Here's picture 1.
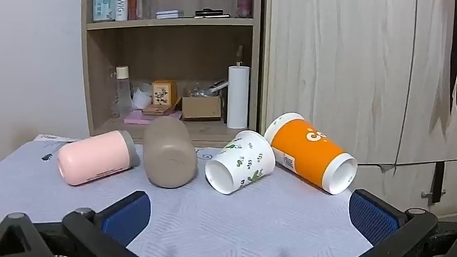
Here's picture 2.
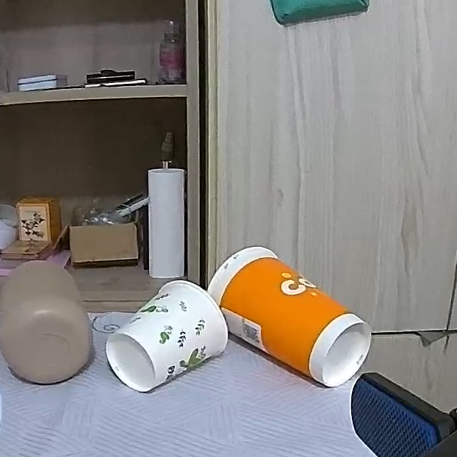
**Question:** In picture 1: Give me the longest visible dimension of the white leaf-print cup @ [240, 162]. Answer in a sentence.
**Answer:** The true length of the white leaf-print cup @ [240, 162], not its pixel size, is 3.9 inches.

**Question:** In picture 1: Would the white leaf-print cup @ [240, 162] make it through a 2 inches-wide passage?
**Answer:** No

